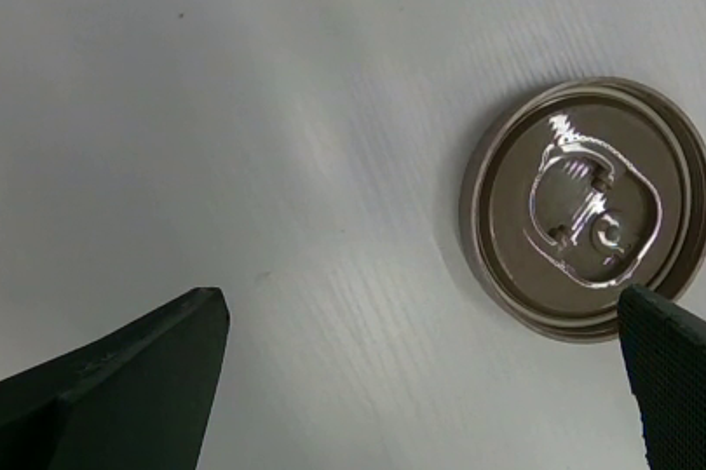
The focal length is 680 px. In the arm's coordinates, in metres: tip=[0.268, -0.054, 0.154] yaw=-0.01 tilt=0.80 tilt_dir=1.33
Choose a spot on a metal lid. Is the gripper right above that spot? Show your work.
Metal lid: at (586, 197)
Where the gripper would land: (346, 231)
Gap right in the image ≈ 0.106 m
Gap up in the image ≈ 0.012 m
Image right, in the arm's axes = (cos(yaw), sin(yaw)) = (cos(-0.01), sin(-0.01)) = (1.000, -0.010)
Image up, in the arm's axes = (-sin(yaw), cos(yaw)) = (0.010, 1.000)
Move = gap right × image right + gap up × image up = 0.106 × (1.000, -0.010) + 0.012 × (0.010, 1.000) = (0.106, 0.011) m
Goal = tip + move = (0.268, -0.054) + (0.106, 0.011) = (0.374, -0.043) m
Length of the move = √(0.106² + 0.011²) = 0.107 m
Lined up (within 0.02 m)? 0.107 ≥ 0.02, so no
